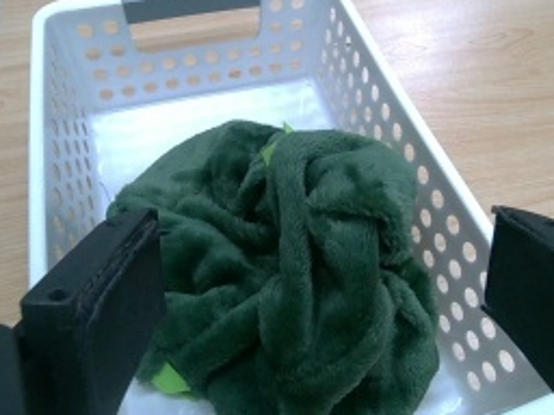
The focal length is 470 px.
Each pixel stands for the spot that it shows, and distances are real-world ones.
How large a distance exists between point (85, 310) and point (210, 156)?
0.595 ft

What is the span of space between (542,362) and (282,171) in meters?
0.11

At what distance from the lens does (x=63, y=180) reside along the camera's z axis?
21.4 centimetres

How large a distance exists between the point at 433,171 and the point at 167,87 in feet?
0.60

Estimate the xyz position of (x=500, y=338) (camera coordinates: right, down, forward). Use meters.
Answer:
(0.090, 0.052, 0.186)

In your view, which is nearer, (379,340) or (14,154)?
(379,340)

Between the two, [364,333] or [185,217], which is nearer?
[364,333]

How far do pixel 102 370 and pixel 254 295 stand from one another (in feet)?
0.41

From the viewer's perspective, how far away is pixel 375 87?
246 millimetres

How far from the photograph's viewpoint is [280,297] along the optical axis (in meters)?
0.17

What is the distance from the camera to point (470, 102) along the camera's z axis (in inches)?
13.13

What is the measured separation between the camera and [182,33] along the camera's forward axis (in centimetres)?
29.4

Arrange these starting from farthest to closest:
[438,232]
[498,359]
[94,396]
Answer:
1. [438,232]
2. [498,359]
3. [94,396]

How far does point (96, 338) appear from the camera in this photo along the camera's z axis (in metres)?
0.07

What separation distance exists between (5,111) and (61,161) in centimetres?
12.8

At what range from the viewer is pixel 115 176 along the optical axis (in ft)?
0.92

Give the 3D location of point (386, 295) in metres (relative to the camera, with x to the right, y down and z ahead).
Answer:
(0.040, 0.032, 0.171)

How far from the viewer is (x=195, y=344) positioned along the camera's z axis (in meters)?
0.18

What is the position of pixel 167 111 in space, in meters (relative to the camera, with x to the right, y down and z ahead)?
(-0.072, -0.064, 0.312)

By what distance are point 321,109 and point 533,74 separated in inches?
6.74

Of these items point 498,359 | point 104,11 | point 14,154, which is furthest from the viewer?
point 14,154

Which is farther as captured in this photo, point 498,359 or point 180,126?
point 180,126

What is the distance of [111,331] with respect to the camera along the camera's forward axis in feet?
0.24
